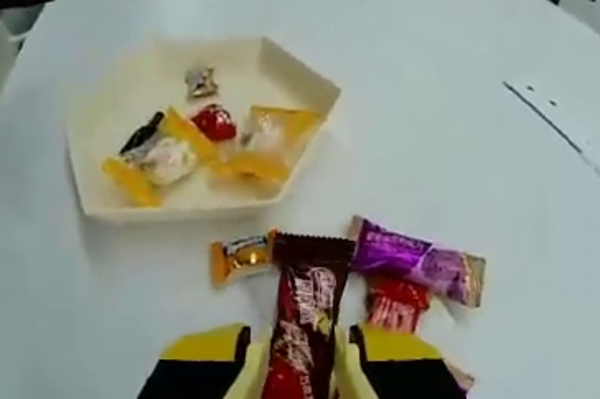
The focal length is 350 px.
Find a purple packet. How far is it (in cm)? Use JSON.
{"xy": [416, 258], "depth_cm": 18.4}
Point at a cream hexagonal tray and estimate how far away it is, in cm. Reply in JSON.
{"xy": [135, 84], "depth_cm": 28.9}
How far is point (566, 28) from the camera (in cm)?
55.1
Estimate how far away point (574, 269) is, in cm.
19.4
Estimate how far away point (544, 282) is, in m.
0.19
